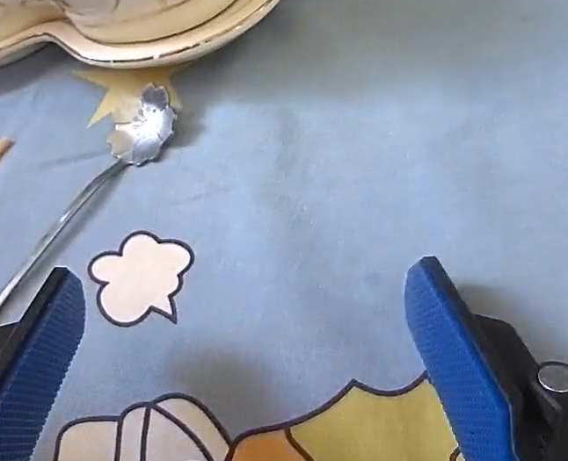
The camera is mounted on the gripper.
the depth at pixel (x=535, y=152)?
=> roughly 0.149 m
What's the camera's distance to pixel (x=51, y=305)?
=> roughly 0.102 m
Which would the camera see as farther away: pixel (x=367, y=13) or pixel (x=521, y=301)?
=> pixel (x=367, y=13)
Give the 3D distance separating pixel (x=353, y=269) and pixel (x=535, y=152).
=> roughly 0.066 m
Give the depth of pixel (x=353, y=269) relative to the camera.
=> roughly 0.141 m
Tell me the distance from the viewpoint to pixel (x=407, y=161).
=> roughly 0.156 m
What's the depth of pixel (x=515, y=98) in this frame?
=> roughly 0.161 m
